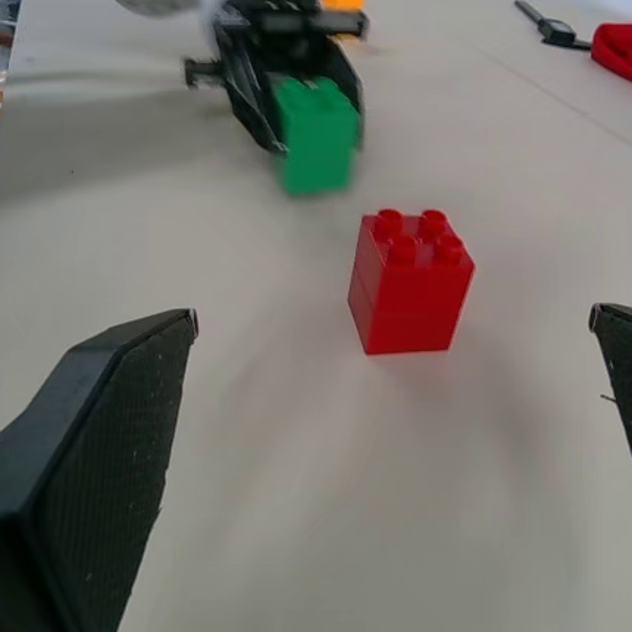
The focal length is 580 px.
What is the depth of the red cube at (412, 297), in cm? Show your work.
True size ≈ 4.8 cm
Endpoints: (412, 215), (412, 352)
Size in pixels = 352 - 215 = 137 px
Distance from the camera = focal length * true size / size in pixels = 580 * 4.8 / 137 = 20.3 cm
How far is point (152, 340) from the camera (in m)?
0.084
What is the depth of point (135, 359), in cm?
7.7
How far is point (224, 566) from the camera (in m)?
0.137
